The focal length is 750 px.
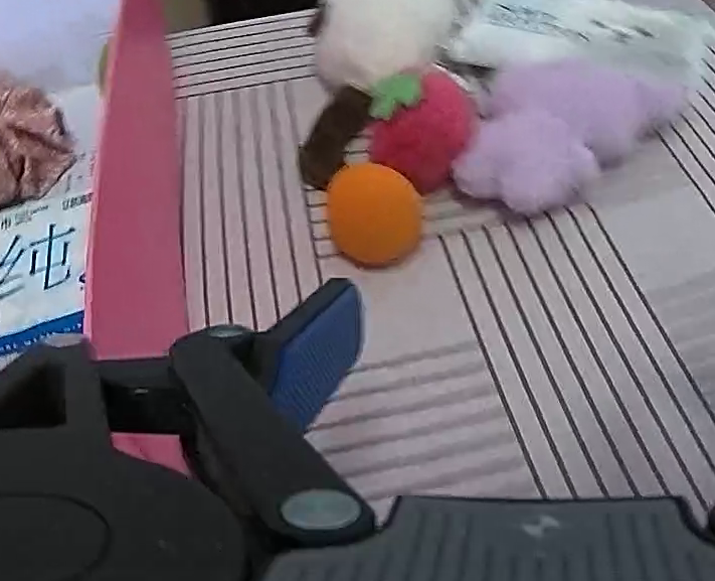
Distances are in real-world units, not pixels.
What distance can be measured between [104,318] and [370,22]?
22.8cm

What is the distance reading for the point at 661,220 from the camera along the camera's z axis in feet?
1.05

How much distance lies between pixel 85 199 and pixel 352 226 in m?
0.13

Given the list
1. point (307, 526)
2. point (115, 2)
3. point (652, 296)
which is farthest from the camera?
point (115, 2)

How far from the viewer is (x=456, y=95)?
0.32 metres

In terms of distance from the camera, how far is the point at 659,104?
33.4 centimetres

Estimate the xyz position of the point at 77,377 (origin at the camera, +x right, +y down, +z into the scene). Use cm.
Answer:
(-3.7, 1.3, 9.4)

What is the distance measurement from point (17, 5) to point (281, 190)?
18.9 cm

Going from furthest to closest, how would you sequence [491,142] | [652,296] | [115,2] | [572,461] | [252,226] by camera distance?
[115,2], [252,226], [491,142], [652,296], [572,461]

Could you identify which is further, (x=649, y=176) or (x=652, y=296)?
(x=649, y=176)

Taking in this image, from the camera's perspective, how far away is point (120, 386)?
9.9cm

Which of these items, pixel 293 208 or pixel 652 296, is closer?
pixel 652 296

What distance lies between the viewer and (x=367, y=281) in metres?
0.32

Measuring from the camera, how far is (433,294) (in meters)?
0.31

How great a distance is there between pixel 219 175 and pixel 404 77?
106 millimetres

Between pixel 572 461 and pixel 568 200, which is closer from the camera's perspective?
pixel 572 461

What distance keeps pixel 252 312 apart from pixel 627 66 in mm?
226

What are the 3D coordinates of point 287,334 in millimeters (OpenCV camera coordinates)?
(-12, 8, 128)

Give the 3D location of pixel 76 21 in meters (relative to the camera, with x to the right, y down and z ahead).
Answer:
(-0.165, -0.139, 0.385)

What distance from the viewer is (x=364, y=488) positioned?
0.26 m

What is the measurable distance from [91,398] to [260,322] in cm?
22.2

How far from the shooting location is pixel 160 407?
99 mm

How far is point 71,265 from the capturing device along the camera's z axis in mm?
313
